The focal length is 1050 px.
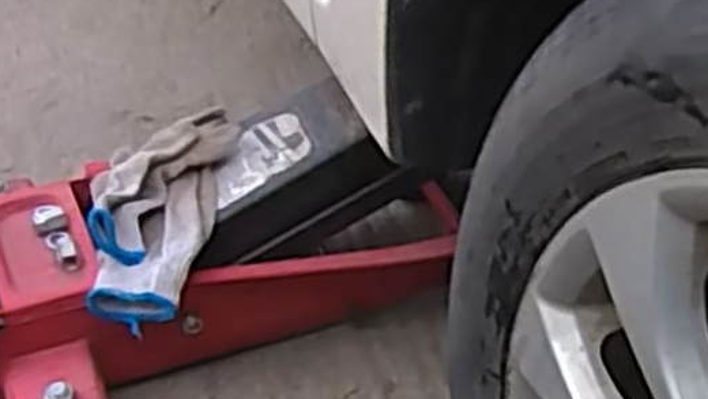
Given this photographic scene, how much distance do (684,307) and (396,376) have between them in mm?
569

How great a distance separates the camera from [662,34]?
16.93 inches

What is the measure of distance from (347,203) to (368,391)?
18.0 cm

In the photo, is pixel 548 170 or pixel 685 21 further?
pixel 548 170

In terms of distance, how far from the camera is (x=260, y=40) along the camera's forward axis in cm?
140.0

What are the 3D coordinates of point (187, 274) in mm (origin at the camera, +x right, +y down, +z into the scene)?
(-138, 62, 860)

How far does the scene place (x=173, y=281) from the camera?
2.763ft

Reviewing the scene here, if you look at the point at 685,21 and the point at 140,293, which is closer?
the point at 685,21

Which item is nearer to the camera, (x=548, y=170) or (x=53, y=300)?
(x=548, y=170)

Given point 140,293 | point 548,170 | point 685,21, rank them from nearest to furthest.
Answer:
point 685,21, point 548,170, point 140,293

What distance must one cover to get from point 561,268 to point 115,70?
0.90 m

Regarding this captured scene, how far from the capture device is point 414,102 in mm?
683

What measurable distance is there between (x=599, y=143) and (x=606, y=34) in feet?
0.17

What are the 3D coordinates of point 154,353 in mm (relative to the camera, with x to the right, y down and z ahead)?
(-184, 142, 948)

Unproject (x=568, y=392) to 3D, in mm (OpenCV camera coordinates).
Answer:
(115, 104, 565)

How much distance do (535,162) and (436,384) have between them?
480 mm

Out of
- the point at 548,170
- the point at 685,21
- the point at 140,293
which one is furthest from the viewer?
the point at 140,293

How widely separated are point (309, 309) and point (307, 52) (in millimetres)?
504

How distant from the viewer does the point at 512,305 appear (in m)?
0.61

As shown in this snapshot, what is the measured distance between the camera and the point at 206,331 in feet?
3.17

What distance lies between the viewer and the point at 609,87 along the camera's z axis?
0.47 metres

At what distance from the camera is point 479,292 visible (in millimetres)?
630

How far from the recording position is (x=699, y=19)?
1.352 feet
